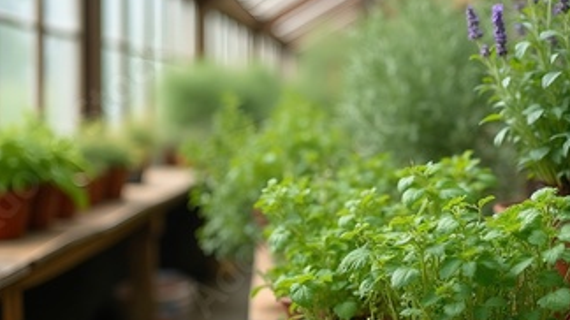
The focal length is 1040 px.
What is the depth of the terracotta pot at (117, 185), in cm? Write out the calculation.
Endpoints: (117, 166), (114, 200)
True size ≈ 17.8 cm
Size in the image = √((117 − 114)² + (200 − 166)²) = 34 px
Depth = focal length × true size ÷ size in the image = 1040 × 17.8 ÷ 34 = 544.5 cm
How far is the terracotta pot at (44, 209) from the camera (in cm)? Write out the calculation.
Endpoints: (47, 183), (40, 229)
True size ≈ 19.1 cm
Size in the image = √((47 − 40)² + (229 − 183)²) = 47 px
Depth = focal length × true size ÷ size in the image = 1040 × 19.1 ÷ 47 = 422.6 cm
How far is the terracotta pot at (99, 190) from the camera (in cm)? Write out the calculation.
Endpoints: (100, 175), (95, 205)
True size ≈ 15.4 cm
Size in the image = √((100 − 95)² + (205 − 175)²) = 30 px
Depth = focal length × true size ÷ size in the image = 1040 × 15.4 ÷ 30 = 533.9 cm
